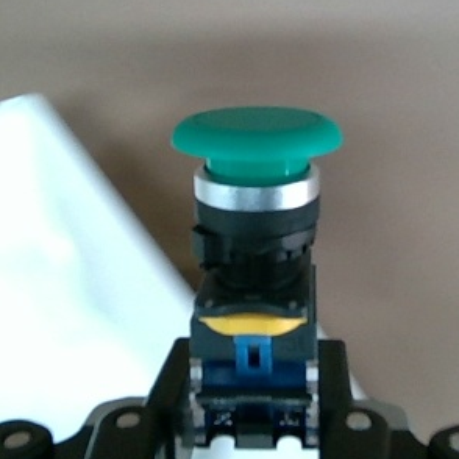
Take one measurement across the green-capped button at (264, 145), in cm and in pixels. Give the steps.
Physical size ≈ 3.8 cm
Endpoints: (172, 145), (341, 145)
Size in pixels = 341 - 172 = 169 px
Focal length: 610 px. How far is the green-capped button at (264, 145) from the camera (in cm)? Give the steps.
Depth = focal length * physical size / size in pixels = 610 * 3.8 / 169 = 13.7 cm
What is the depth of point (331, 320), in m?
0.383
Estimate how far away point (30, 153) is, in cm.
30.3
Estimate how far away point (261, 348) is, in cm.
13.0
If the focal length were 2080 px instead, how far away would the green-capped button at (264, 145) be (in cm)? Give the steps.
Depth = focal length * physical size / size in pixels = 2080 * 3.8 / 169 = 46.8 cm
